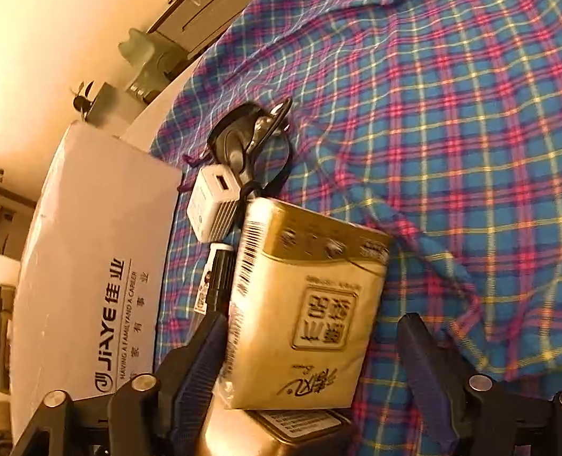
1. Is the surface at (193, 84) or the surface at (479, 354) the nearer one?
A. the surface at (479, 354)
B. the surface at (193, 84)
A
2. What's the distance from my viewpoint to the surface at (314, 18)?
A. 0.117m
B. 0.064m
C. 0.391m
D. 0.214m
D
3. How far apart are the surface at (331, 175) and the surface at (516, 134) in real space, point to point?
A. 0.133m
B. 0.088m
B
